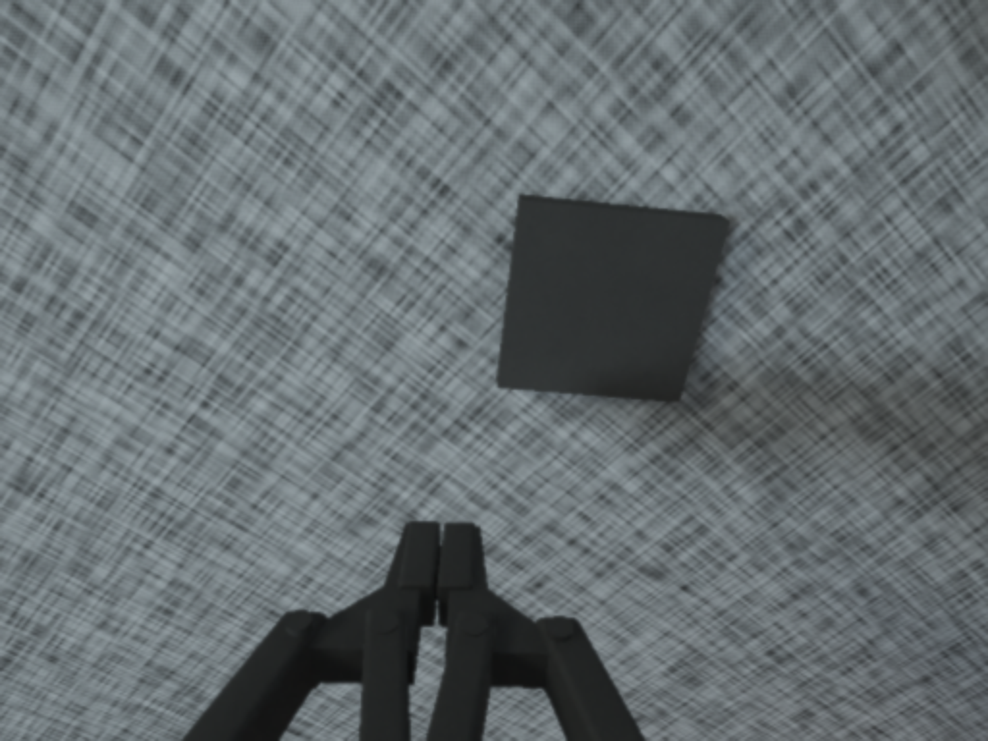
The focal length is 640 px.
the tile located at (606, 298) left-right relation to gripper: right
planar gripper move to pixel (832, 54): right: 4 in / up: 4 in
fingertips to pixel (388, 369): 3 in
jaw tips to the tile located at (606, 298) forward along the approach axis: 3 in
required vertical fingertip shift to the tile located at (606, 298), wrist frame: up: 1 in
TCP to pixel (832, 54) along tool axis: 3 in
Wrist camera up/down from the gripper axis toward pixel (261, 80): up
